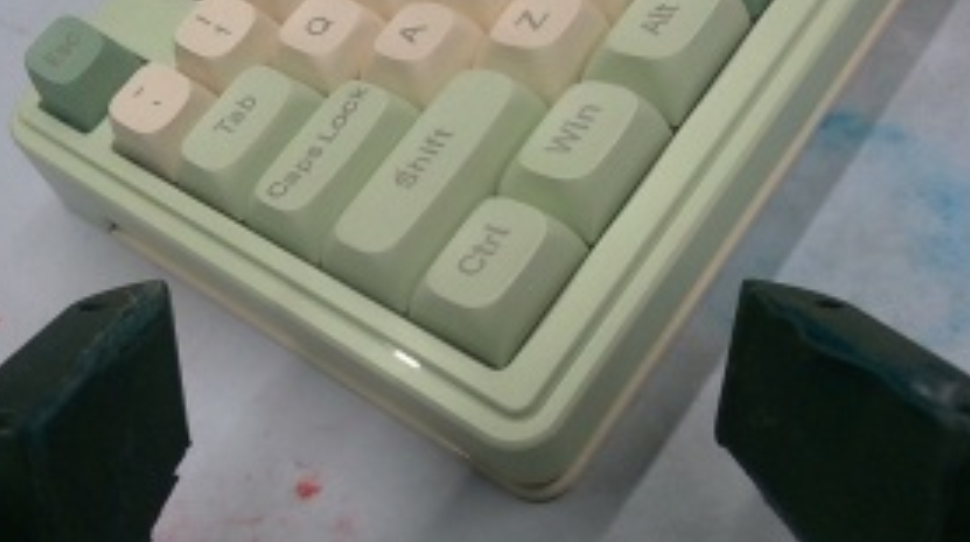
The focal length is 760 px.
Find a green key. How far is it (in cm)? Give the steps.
Location: (82, 64)
Opposite edges: (47, 111), (100, 33)
Apparent size = √((100 − 47)² + (111 − 33)²) = 94 px
True size ≈ 1.9 cm
Depth = focal length × true size ÷ apparent size = 760 × 1.9 ÷ 94 = 15.4 cm
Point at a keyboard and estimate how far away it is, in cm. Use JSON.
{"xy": [446, 155], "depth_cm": 11.7}
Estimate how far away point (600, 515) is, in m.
0.116
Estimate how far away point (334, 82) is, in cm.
13.6
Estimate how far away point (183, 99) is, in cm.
13.8
